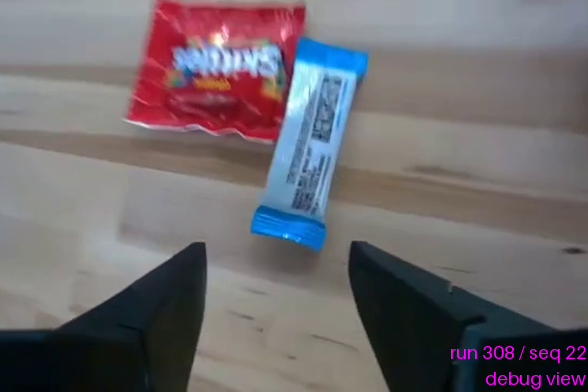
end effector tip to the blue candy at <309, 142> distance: 6.6 centimetres
